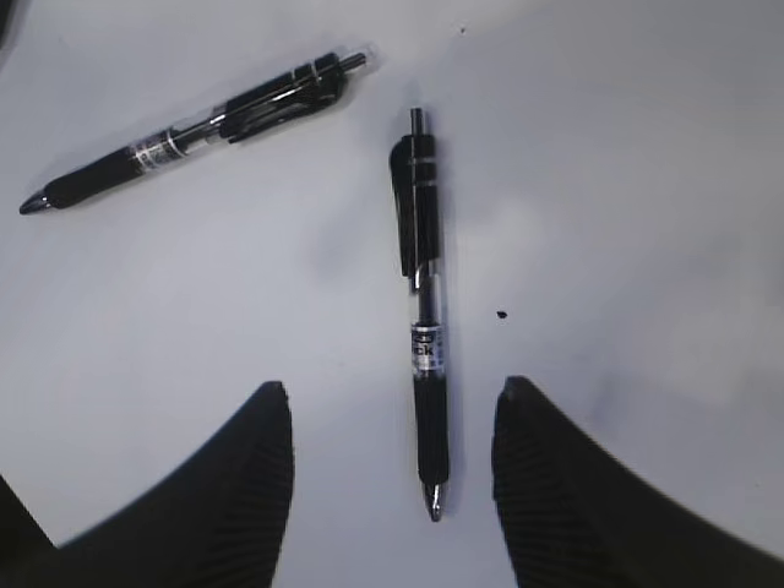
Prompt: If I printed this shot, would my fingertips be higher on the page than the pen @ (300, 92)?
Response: No.

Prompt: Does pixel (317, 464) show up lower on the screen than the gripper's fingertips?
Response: Yes.

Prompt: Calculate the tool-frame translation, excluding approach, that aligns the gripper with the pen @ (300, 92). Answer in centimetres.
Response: Shift 2.8 cm to the left and 4.3 cm up.

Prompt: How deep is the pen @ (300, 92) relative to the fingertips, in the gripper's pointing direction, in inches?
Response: 4.5 in.

